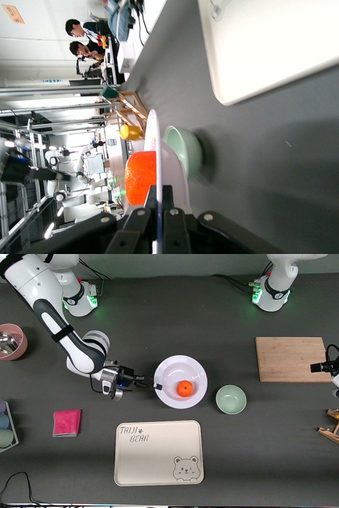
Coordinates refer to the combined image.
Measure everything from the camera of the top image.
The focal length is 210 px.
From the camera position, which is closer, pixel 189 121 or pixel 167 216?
pixel 167 216

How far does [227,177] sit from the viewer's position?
0.392 meters

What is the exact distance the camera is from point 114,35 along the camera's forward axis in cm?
115.8

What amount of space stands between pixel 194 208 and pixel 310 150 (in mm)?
382

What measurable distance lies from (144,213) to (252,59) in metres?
0.268

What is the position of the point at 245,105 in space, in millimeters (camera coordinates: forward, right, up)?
(328, 118, 35)

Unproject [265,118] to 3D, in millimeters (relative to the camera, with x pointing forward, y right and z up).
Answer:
(290, 135, 13)

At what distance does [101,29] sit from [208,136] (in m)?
1.136

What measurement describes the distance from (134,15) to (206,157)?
2.600ft

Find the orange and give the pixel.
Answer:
(140, 177)

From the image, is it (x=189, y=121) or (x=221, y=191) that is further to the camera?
(x=189, y=121)

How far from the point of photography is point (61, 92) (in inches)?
49.17

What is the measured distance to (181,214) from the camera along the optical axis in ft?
0.386

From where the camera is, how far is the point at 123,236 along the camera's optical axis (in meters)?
0.092

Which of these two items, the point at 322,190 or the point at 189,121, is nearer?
the point at 322,190

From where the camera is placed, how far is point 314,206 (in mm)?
237

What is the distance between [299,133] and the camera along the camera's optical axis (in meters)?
0.245

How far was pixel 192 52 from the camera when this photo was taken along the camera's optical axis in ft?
1.527
